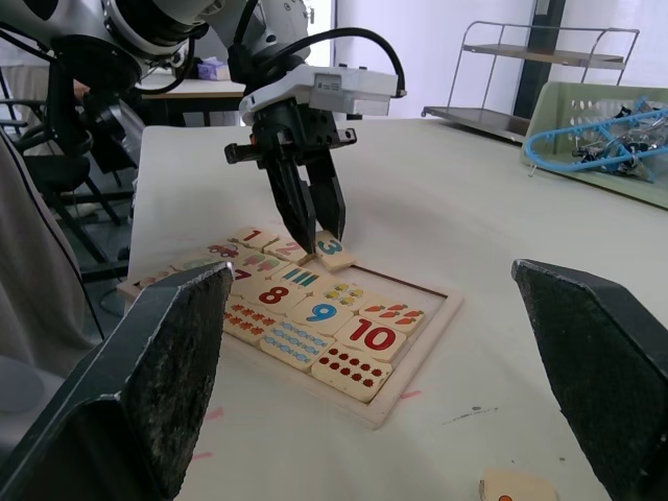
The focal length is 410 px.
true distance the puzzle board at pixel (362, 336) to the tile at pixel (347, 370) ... 3 centimeters.
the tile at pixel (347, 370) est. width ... 4 centimeters.
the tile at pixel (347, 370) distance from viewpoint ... 21 centimeters.
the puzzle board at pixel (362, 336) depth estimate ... 23 centimeters.
